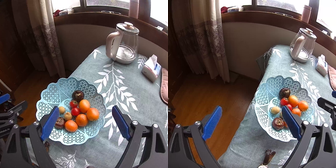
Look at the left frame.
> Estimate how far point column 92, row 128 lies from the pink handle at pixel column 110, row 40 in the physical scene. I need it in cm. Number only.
32.3
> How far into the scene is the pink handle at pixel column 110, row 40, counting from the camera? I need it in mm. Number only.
272
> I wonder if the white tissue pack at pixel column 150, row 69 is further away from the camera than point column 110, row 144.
Yes.
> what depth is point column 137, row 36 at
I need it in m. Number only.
0.247
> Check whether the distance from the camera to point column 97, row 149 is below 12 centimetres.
No.
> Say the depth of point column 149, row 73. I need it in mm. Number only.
284
